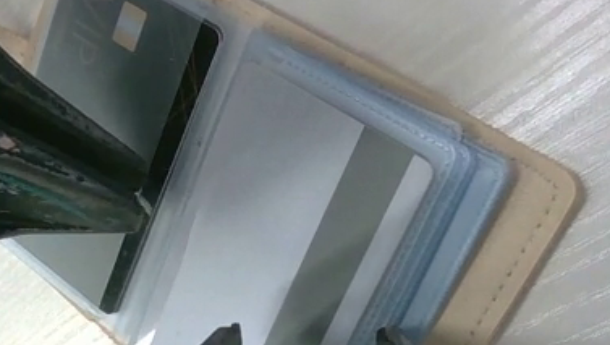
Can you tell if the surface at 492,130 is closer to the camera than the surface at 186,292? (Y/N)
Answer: Y
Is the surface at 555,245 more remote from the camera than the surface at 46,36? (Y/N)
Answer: N
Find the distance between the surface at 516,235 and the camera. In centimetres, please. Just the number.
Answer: 14.1
